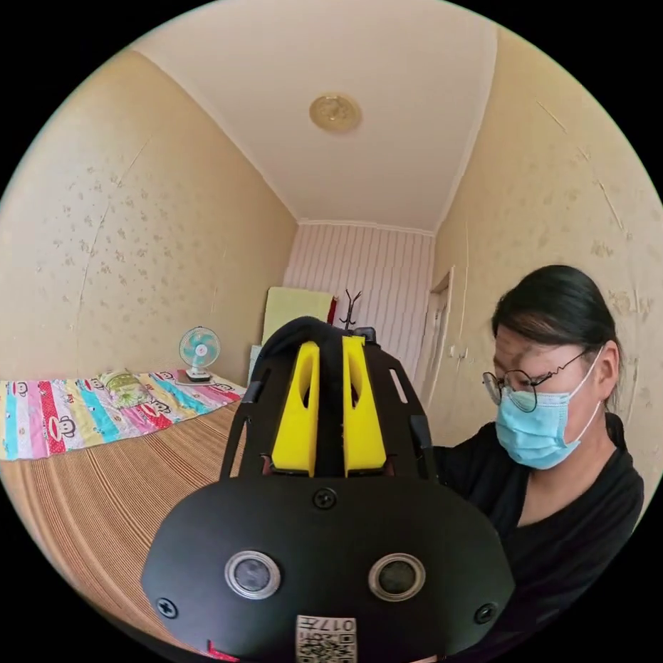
What is the depth value of pixel column 382, row 295?
~2.95 metres

How far is pixel column 322, row 266 from where the picture was taken?
~3.22 metres

Identify the one closer to the camera: pixel column 204, row 283 or pixel column 427, row 322.
Pixel column 204, row 283

Which has the larger distance to the camera, pixel column 422, row 295 or pixel column 290, row 233?
Pixel column 290, row 233

Quick one: depth of pixel column 352, row 278?
~3.08 metres

Please estimate how far pixel column 427, row 322 lies from pixel column 422, row 295.
~0.43 metres

Pixel column 290, row 233 and pixel column 322, row 266: distance?
~0.90 metres

